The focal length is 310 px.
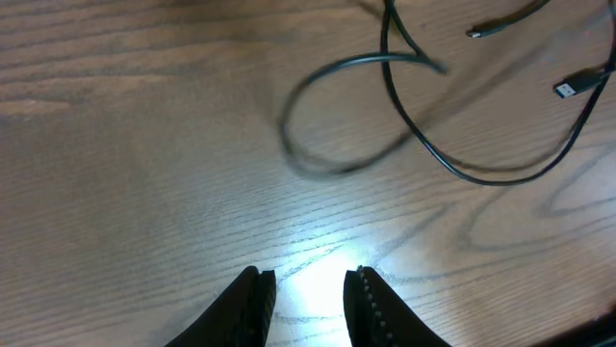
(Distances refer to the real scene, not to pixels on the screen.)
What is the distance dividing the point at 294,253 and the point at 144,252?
0.125 meters

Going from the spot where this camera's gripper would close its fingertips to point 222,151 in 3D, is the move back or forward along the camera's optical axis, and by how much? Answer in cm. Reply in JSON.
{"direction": "forward", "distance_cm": 16.0}

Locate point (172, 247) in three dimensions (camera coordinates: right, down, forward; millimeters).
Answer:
(-116, 61, 261)

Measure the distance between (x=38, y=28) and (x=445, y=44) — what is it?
1.029 ft

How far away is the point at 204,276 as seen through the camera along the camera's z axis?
271 millimetres

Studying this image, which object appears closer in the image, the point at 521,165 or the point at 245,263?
the point at 245,263

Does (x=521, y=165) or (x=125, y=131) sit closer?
(x=125, y=131)

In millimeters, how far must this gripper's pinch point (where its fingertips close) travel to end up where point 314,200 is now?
181

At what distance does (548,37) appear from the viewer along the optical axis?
0.941 feet

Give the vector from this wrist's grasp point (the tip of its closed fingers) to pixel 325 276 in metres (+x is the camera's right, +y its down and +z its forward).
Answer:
(0.015, 0.061, 0.195)

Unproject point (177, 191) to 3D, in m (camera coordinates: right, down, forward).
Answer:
(-0.109, 0.014, 0.254)

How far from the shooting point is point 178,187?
254 mm

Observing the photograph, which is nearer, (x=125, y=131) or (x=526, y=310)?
(x=125, y=131)

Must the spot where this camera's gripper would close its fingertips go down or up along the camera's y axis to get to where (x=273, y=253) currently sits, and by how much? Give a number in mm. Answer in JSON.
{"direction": "down", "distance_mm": 37}

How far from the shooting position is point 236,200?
26.4 cm

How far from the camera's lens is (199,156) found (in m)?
0.253

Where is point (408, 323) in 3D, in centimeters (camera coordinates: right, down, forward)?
(2.0, 3.0, 6.2)

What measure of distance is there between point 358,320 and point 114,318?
0.264 metres

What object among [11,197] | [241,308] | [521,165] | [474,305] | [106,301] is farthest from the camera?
[474,305]

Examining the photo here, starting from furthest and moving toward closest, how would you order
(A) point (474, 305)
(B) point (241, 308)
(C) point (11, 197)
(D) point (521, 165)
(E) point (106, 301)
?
(A) point (474, 305), (D) point (521, 165), (E) point (106, 301), (C) point (11, 197), (B) point (241, 308)

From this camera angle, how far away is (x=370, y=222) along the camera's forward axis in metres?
0.288

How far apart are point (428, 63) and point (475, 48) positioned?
4.7cm

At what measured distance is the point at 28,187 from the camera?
23.5 centimetres

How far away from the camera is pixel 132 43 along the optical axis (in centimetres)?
23.0

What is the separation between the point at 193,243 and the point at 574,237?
38.8 cm

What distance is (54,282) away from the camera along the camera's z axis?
9.85 inches

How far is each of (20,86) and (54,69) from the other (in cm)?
2.6
